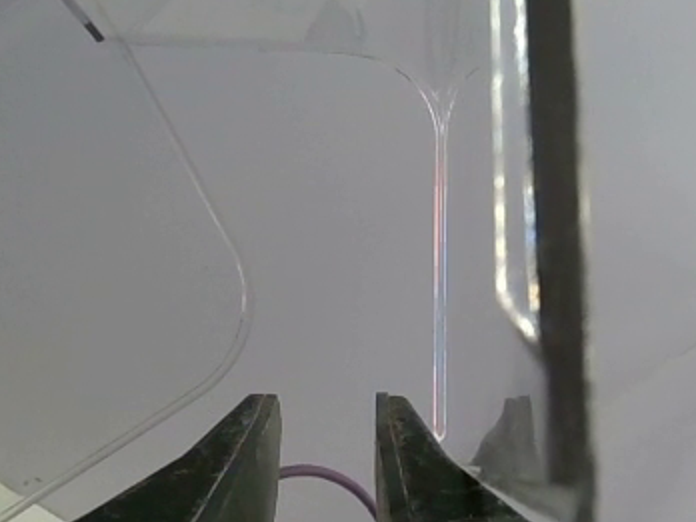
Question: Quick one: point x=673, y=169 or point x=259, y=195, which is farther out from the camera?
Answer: point x=673, y=169

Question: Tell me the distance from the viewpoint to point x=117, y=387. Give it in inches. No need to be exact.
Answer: around 27 inches

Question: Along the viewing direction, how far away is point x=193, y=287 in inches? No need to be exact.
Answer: around 26 inches

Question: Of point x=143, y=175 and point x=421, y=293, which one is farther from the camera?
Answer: point x=421, y=293

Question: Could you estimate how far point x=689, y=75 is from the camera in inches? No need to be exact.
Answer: around 30 inches

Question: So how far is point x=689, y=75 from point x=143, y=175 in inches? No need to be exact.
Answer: around 20 inches

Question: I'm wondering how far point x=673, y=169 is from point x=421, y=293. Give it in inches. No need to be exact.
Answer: around 12 inches

